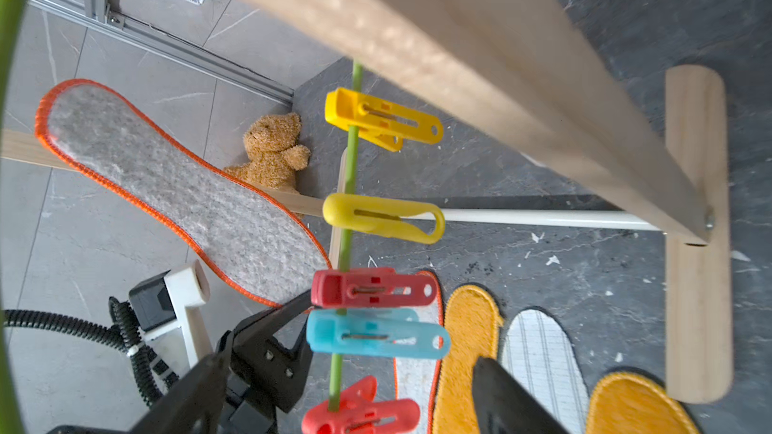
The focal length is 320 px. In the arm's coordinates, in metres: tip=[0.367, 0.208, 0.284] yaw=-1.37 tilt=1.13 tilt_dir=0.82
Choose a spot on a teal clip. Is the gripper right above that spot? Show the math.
Teal clip: pixel (364, 332)
Going straight down, the gripper lands at: (615, 340)
Gap right in the picture ≈ -0.022 m
Gap up in the picture ≈ 0.009 m
Picture right, in the arm's axes = (cos(yaw), sin(yaw)) = (cos(-1.37), sin(-1.37)) = (0.199, -0.980)
Picture up, in the arm's axes = (-sin(yaw), cos(yaw)) = (0.980, 0.199)
Move = gap right · picture right + gap up · picture up = -0.022 · (0.199, -0.980) + 0.009 · (0.980, 0.199) = (0.004, 0.023) m
New position = tip + move = (0.367, 0.208) + (0.004, 0.023) = (0.371, 0.231) m
Length of the move = √(0.004² + 0.023²) = 0.023 m
Lined up (within 0.02 m)? 0.023 ≥ 0.02, so no
